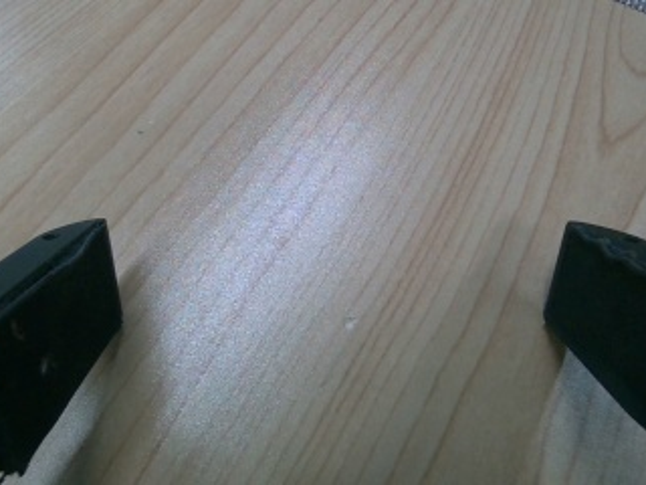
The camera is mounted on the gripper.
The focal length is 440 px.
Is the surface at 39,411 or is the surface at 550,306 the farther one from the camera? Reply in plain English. My answer is the surface at 550,306.
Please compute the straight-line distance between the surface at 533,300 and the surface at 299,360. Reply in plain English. Somewhere around 0.055 m.
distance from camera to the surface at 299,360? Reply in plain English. Depth: 0.093 m.
